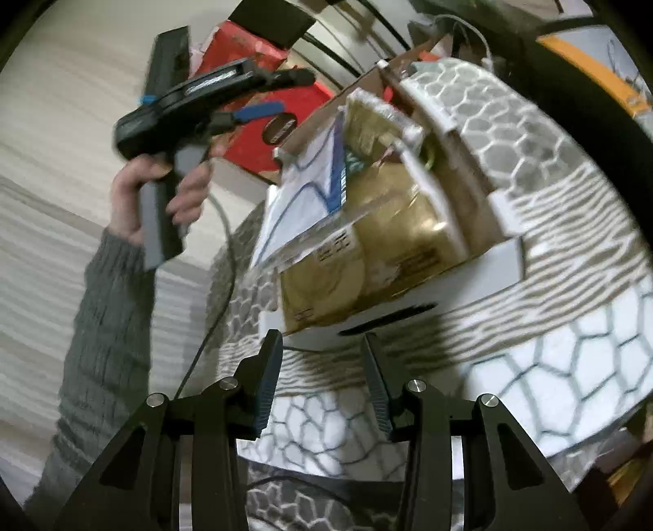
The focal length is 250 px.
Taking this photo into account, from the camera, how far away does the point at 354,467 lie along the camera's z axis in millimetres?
151

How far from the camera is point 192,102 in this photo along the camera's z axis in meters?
0.127

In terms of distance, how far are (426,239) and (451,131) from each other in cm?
7.2

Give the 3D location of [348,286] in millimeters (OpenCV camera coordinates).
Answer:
(14, 8, 134)

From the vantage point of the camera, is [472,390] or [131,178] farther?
[131,178]

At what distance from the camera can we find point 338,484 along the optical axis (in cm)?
15.6

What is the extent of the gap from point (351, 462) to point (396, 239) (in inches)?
6.70

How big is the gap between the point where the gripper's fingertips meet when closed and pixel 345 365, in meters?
0.080

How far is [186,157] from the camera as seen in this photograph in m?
0.176

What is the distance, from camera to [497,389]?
0.108m

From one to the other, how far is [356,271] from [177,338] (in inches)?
25.12

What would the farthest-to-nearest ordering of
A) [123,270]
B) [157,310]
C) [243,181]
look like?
[243,181]
[157,310]
[123,270]

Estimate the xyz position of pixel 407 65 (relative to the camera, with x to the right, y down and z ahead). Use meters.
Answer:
(0.236, -0.560, 0.482)

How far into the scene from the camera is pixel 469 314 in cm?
13.8

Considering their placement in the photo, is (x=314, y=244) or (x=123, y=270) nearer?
(x=314, y=244)

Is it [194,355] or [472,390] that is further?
[194,355]

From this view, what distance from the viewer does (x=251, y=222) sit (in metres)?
0.435

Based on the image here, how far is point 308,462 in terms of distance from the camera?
0.182 meters

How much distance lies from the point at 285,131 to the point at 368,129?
1.782ft

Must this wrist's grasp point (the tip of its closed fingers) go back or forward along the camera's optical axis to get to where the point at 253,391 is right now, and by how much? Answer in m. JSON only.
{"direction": "back", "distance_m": 0.054}

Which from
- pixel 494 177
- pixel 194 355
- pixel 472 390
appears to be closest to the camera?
pixel 472 390

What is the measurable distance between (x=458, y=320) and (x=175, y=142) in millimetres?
257

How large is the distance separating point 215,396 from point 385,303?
90 mm

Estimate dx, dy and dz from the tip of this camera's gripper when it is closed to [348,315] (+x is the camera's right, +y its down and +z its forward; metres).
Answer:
(0.014, -0.012, 0.007)

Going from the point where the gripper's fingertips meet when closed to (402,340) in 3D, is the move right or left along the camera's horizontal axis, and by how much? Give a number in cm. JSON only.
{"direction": "right", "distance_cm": 5.6}

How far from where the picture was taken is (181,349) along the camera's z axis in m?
0.592

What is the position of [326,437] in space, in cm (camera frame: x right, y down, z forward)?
(0.4, 14.1, 18.0)
